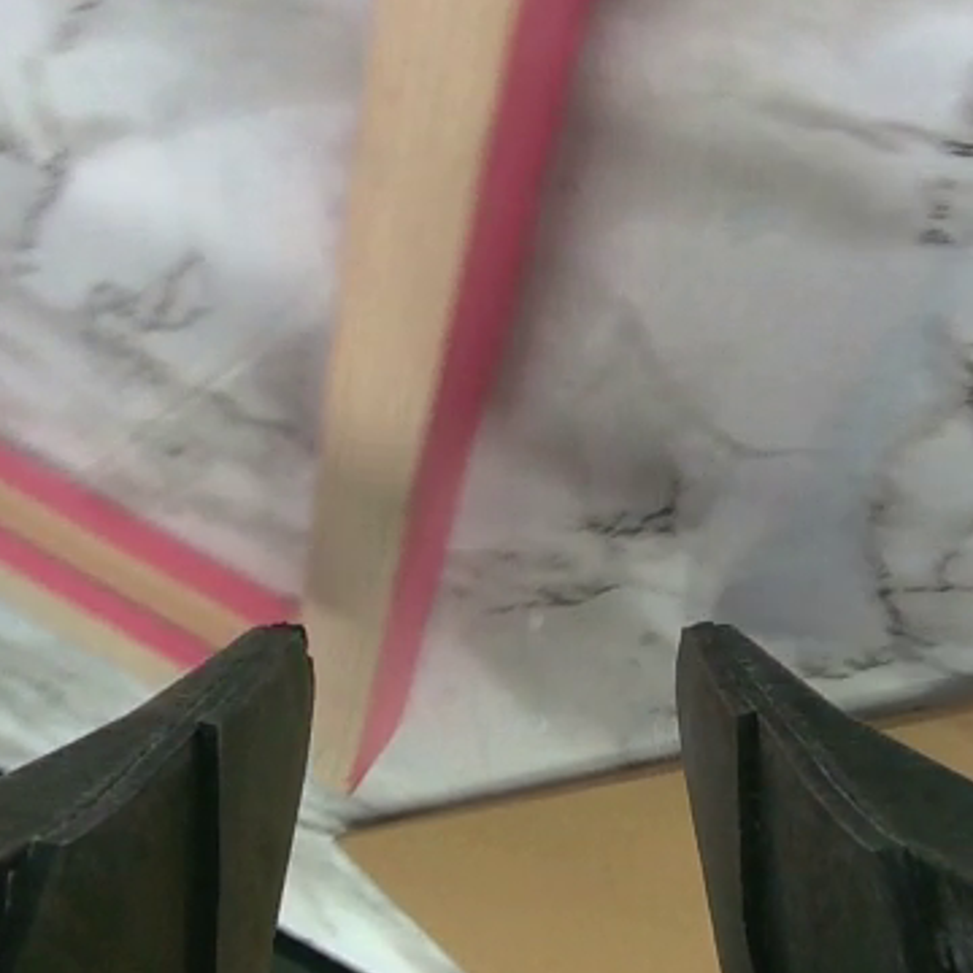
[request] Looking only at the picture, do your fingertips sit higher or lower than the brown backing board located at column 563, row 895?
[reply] higher
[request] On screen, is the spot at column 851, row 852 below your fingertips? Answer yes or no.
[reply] yes
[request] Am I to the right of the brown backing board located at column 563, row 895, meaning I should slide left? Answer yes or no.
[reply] no
